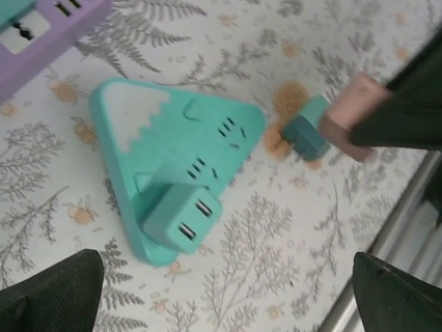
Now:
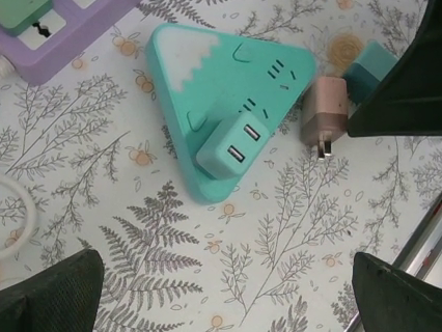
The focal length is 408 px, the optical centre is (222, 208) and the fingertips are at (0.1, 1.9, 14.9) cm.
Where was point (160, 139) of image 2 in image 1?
[102, 194]
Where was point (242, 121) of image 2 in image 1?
[193, 197]
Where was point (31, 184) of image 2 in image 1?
out of view
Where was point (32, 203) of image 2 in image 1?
out of view
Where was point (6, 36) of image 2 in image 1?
out of view
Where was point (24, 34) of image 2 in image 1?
out of view
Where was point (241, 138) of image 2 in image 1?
[192, 214]
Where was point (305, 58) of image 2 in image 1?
[255, 115]
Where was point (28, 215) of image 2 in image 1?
out of view
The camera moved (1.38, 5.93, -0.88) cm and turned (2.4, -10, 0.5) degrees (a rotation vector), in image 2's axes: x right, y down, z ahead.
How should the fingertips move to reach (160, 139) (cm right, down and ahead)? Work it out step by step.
Same point in image 1: (102, 194)
Lens distortion: small
Without the rotation = (102, 194) rotated by (-2.4, 10, -0.5) degrees = (176, 212)
Disparity in y = 212 - 139 = 73 px
Pixels from centre = 212 - 208 = 4 px
Depth = (focal length × move down - pixels from centre × move ahead) / disparity = (408 × 5.93 - 4 × (-0.88)) / 73 = (2419.44 - (-3.52)) / 73 = 2422.96 / 73 = 33.2 cm
Right of the camera = (x - centre x) × depth / focal length = (160 - 222) × 33.2 / 408 = -5.0 cm
Down from the camera = (y - centre y) × depth / focal length = (139 - 208) × 33.2 / 408 = -5.6 cm
From the fingertips = (right, down, depth) - fingertips = (-5.0, -5.6, 33.2) - (0.1, 1.9, 14.9) = (-5.1, -7.5, 18.3) cm
If I closed now, would that point be between the fingertips? no
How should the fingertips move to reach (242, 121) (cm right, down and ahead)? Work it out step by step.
Same point in image 1: (193, 197)
Lens distortion: small
Without the rotation = (193, 197) rotated by (-2.4, 10, -0.5) degrees = (264, 214)
Disparity in y = 214 - 121 = 93 px
Pixels from centre = 214 - 208 = 6 px
Depth = (focal length × move down - pixels from centre × move ahead) / disparity = (408 × 5.93 - 6 × (-0.88)) / 93 = (2419.44 - (-5.28)) / 93 = 2424.72 / 93 = 26.1 cm
Right of the camera = (x - centre x) × depth / focal length = (242 - 222) × 26.1 / 408 = 1.3 cm
Down from the camera = (y - centre y) × depth / focal length = (121 - 208) × 26.1 / 408 = -5.6 cm
From the fingertips = (right, down, depth) - fingertips = (1.3, -5.6, 26.1) - (0.1, 1.9, 14.9) = (1.2, -7.5, 11.2) cm
If I closed now, would that point be between the fingertips? no
